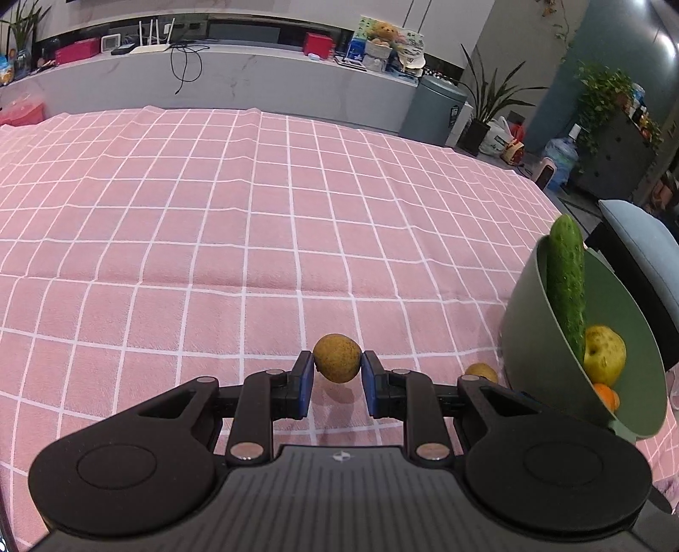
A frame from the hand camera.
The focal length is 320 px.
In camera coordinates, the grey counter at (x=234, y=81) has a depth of 1201 mm.
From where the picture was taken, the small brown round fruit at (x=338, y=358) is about 144 mm away.
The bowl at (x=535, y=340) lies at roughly 173 mm from the camera.
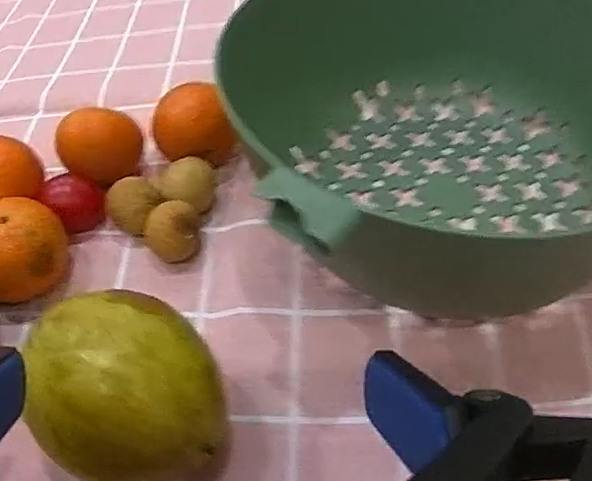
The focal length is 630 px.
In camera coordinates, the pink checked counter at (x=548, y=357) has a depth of 225 mm.
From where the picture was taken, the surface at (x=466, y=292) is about 190 mm away.
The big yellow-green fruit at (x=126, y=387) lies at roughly 169 mm from the camera.
